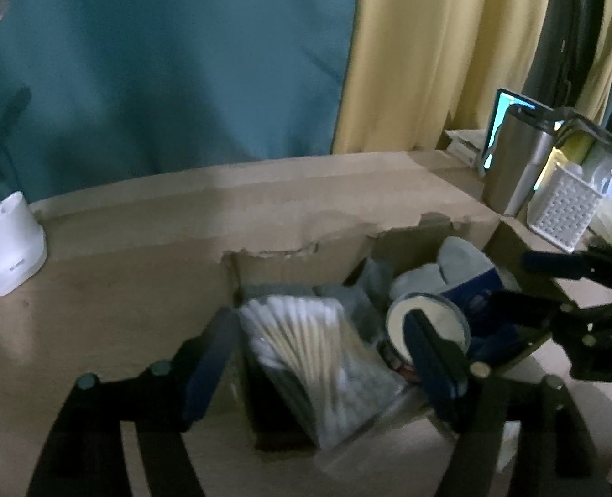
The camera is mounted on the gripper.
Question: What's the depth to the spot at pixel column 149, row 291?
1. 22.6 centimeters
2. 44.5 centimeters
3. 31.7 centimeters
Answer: 1

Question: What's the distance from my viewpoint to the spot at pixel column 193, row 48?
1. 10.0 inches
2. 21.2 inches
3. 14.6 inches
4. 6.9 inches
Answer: 1

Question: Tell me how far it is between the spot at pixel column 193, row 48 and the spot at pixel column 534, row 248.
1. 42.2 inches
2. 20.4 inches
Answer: 2

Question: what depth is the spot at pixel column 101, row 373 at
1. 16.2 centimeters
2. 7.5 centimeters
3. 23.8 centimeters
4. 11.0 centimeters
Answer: 1

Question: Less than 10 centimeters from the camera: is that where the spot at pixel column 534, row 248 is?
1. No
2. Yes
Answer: 1

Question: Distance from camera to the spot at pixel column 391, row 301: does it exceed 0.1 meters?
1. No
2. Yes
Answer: 2

